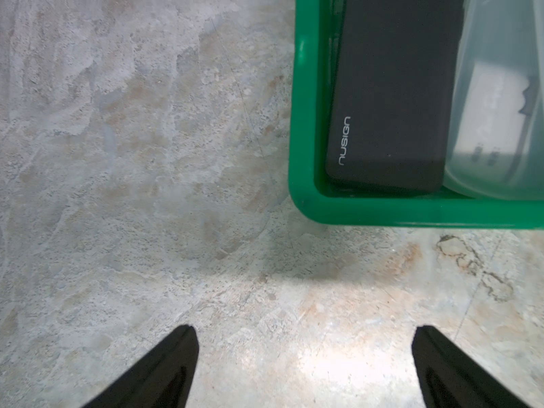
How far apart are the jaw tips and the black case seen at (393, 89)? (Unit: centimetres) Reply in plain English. I'd put it at 13.5 cm.
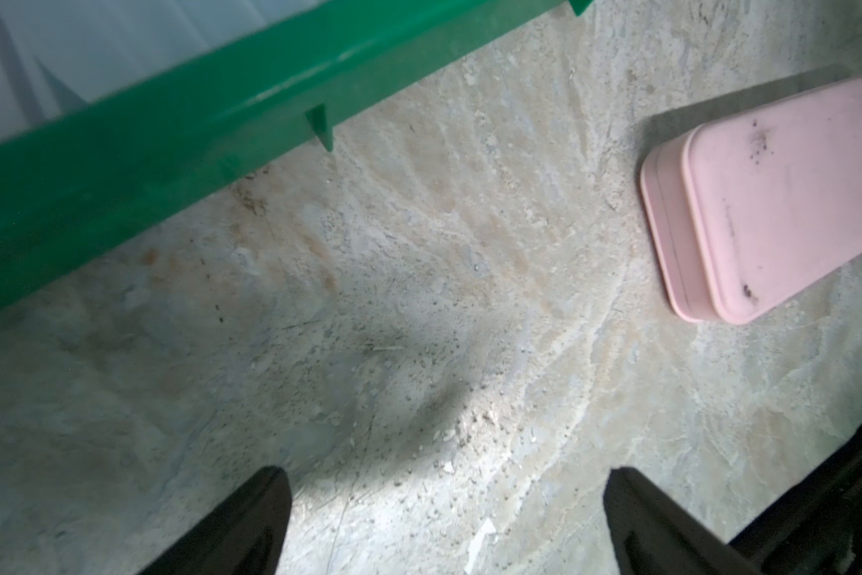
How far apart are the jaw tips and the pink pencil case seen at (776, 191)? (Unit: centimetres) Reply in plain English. I'd put it at 19.5 cm.
